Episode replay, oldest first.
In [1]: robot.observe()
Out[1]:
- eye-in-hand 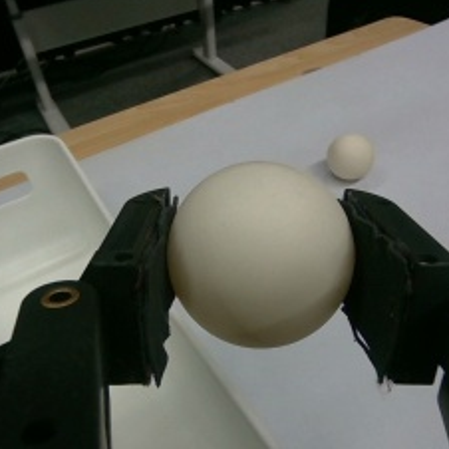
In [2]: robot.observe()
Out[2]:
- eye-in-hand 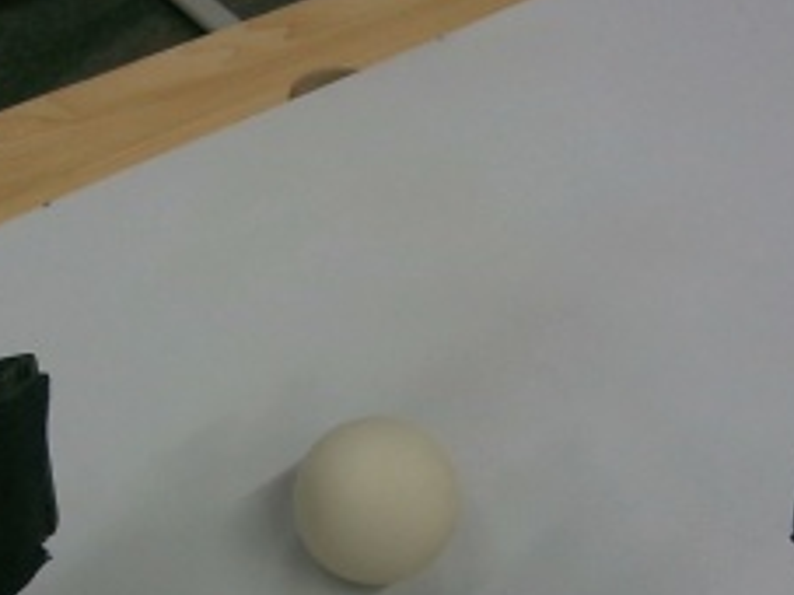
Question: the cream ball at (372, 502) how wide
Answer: That'd be about 3.9 cm.

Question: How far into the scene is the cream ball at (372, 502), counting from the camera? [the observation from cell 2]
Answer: Roughly 16.7 cm from the viewpoint.

